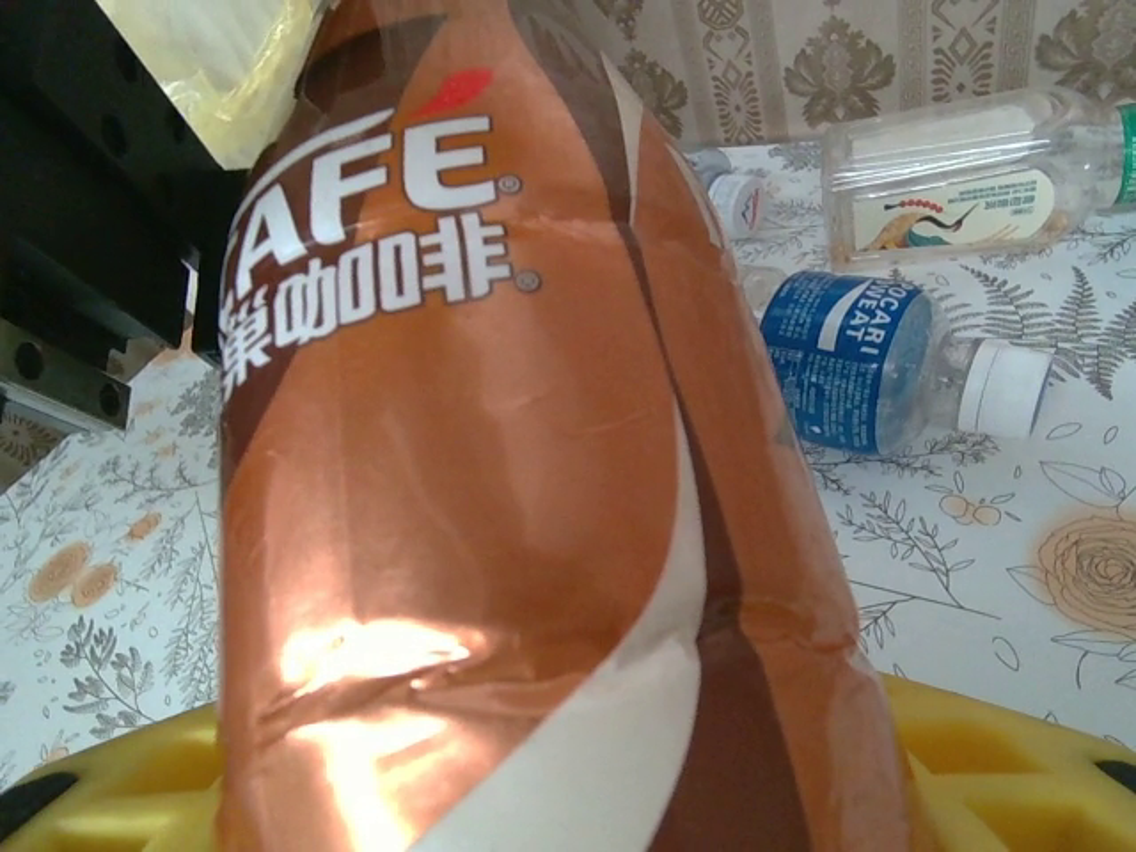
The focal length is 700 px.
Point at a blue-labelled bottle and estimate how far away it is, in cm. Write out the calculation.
Pixel: (852, 355)
Endpoints: (882, 454), (900, 283)
Size in the image = sqrt((900 - 882)**2 + (454 - 283)**2) = 172 px
True size ~ 5.9 cm
Distance from the camera = focal length * true size / size in the image = 700 * 5.9 / 172 = 24.0 cm
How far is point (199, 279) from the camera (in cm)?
14.6
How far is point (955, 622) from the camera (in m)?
0.215
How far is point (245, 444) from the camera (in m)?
0.061
